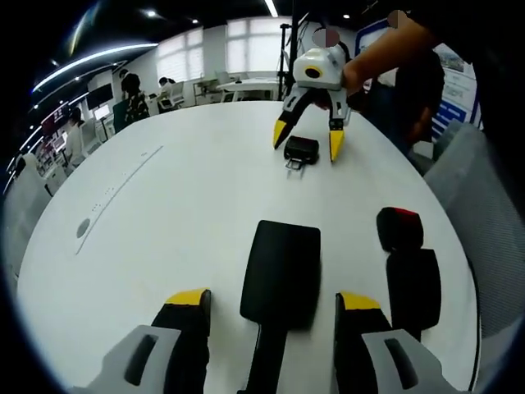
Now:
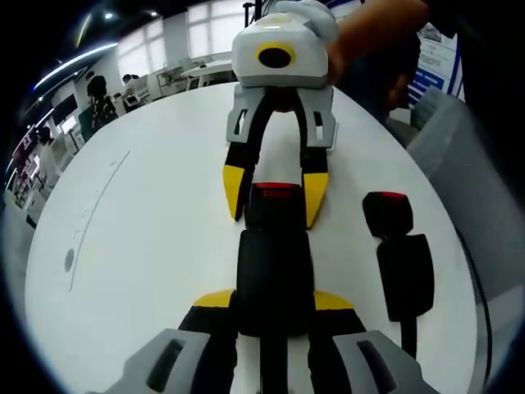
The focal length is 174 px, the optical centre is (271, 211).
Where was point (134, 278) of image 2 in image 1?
[146, 255]
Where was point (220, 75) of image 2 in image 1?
[253, 93]
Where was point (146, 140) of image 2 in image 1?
[179, 140]
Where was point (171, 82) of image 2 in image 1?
[206, 93]
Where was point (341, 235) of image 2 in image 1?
[353, 244]
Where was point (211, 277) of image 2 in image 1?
[223, 264]
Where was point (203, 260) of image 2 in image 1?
[219, 248]
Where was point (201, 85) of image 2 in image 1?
[235, 100]
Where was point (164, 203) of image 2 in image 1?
[190, 194]
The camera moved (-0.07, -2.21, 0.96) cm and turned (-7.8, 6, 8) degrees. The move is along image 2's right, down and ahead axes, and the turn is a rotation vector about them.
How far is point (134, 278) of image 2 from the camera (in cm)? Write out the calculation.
In image 1: (146, 255)
Lens distortion: too large to triangulate
Estimated depth ≈ 12.5 cm
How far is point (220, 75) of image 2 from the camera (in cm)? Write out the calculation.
In image 1: (253, 93)
Lens distortion: too large to triangulate
Estimated depth ≈ 177.0 cm
